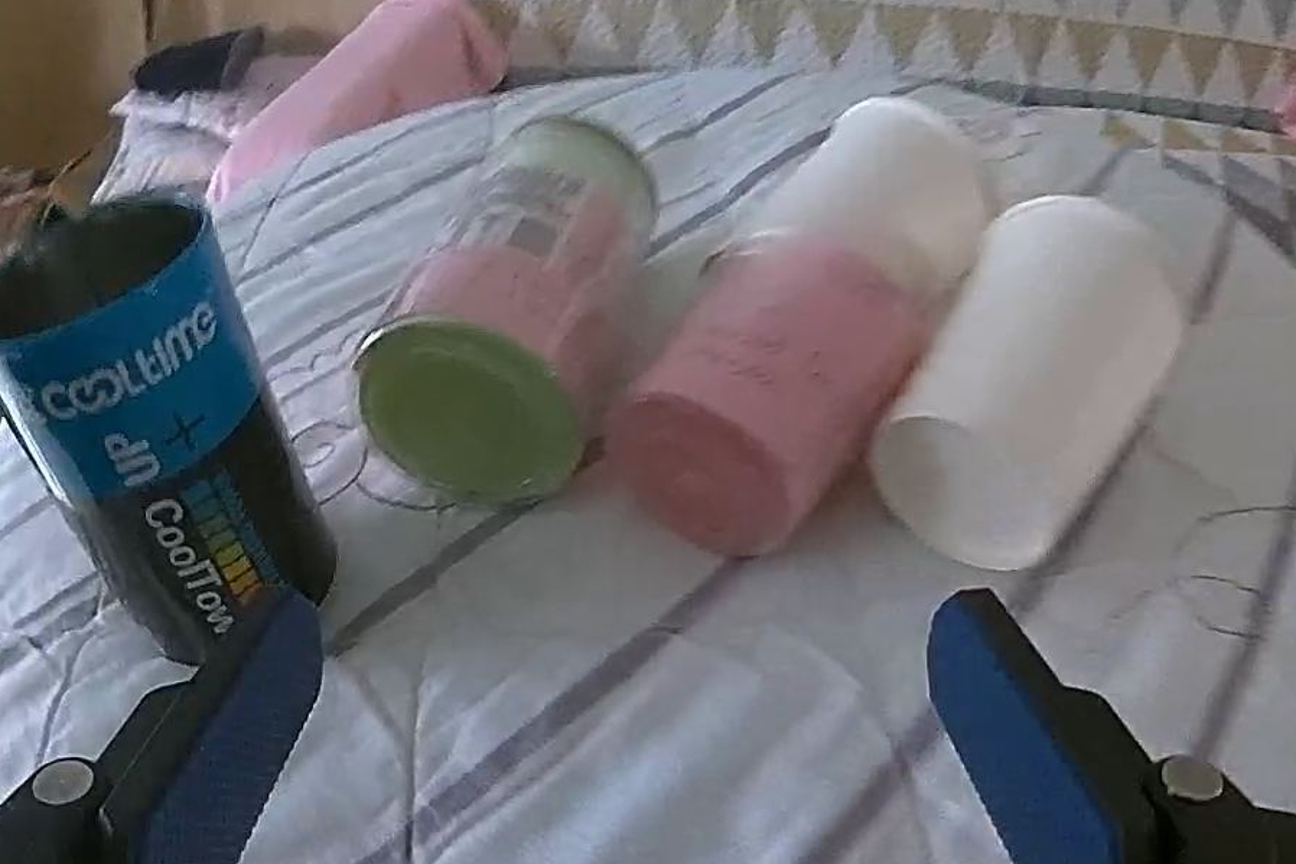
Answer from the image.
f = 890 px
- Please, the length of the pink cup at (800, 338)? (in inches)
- 3.5 inches.
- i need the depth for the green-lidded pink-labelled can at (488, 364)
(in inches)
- 8.7 inches.
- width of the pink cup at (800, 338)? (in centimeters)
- 5.5 centimeters.
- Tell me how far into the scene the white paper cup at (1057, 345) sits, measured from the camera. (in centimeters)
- 19.9 centimeters.
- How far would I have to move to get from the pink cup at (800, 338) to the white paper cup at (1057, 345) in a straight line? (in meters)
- 0.065 meters.
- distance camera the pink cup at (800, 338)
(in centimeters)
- 21.4 centimeters.
